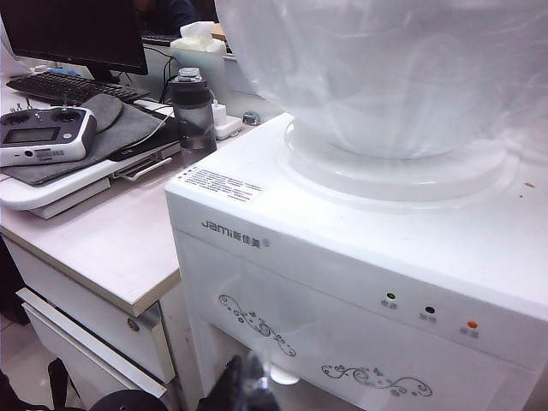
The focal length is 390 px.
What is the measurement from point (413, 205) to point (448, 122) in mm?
67

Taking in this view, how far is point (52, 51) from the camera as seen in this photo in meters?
1.04

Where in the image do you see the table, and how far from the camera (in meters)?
[112,244], 0.604 meters

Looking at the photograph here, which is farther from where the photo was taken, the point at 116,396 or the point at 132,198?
the point at 132,198

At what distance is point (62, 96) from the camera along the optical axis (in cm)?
96.1

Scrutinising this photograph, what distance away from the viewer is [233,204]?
30.6 centimetres

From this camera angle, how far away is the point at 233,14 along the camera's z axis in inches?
10.62

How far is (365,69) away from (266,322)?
219mm

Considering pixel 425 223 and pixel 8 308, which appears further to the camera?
pixel 8 308

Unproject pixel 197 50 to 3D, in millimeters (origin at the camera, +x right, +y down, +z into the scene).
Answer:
(-212, -399, 1017)

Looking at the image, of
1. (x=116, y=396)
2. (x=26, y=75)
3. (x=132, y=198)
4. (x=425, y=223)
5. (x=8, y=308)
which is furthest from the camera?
(x=8, y=308)

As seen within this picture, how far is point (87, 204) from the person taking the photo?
2.312 ft

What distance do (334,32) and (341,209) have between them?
126 millimetres

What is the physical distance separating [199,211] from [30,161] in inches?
20.26

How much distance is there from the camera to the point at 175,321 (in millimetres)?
572

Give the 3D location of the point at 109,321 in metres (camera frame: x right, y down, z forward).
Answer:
(-0.267, 0.185, 0.616)

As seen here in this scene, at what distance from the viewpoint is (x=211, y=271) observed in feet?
1.15

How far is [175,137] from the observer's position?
80.3cm
